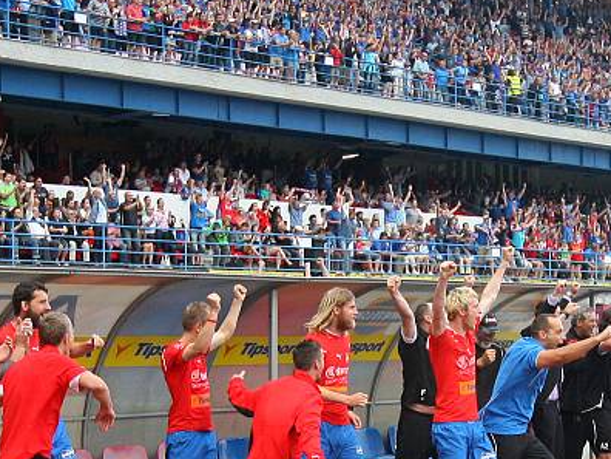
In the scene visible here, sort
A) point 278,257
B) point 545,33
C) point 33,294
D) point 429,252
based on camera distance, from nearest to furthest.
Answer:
point 33,294 < point 278,257 < point 429,252 < point 545,33

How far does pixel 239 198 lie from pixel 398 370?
39.9 ft

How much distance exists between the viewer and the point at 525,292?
16.7 metres

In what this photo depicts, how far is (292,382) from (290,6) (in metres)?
24.4

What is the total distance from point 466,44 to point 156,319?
26409mm

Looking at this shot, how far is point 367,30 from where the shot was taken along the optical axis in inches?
1404

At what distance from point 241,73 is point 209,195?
409 cm

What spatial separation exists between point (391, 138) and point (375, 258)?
6892 mm

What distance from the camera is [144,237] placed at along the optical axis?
25.0 meters

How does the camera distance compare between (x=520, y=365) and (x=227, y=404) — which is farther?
(x=227, y=404)

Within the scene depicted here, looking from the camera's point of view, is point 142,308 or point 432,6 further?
point 432,6

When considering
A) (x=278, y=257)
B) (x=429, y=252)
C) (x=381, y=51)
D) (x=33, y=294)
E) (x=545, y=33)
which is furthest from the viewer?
(x=545, y=33)

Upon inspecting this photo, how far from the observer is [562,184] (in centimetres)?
4466

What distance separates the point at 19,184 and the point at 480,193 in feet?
58.7

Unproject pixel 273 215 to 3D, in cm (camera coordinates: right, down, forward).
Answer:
(-60, -26, 2691)

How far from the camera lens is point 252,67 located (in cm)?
3158

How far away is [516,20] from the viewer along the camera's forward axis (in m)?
43.3

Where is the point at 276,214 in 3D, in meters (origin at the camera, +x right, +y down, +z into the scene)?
(-0.54, -0.29, 26.92)

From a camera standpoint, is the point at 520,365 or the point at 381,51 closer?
the point at 520,365

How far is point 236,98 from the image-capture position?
31.8m

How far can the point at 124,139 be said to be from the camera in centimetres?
3272

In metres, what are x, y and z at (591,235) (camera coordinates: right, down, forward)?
(7.61, 0.16, 37.75)

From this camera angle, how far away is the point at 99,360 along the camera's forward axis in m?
13.9
